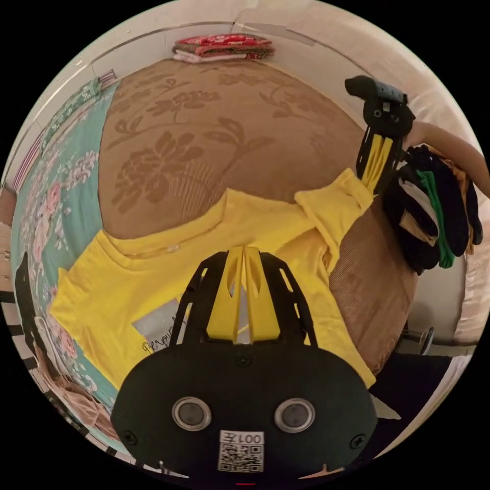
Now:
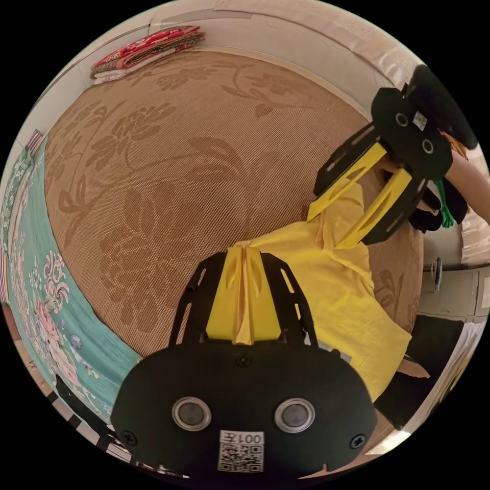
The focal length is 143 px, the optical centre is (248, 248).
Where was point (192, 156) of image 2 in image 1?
[214, 126]
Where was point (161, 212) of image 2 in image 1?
[178, 147]
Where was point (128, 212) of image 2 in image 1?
[159, 142]
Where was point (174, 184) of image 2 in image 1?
[194, 136]
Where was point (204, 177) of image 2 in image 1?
[214, 137]
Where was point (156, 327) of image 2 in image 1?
[129, 212]
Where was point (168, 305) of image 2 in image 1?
[147, 198]
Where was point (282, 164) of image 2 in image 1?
[273, 146]
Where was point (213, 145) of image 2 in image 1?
[231, 123]
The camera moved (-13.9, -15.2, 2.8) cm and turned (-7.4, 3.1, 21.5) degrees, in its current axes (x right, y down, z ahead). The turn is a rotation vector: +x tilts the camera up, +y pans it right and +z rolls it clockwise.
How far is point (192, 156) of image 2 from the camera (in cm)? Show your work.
In image 1: (214, 126)
Lens distortion: too large to triangulate
Depth ≈ 24.6 cm
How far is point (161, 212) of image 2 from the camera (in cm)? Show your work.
In image 1: (178, 147)
Lens distortion: too large to triangulate
Depth ≈ 22.9 cm
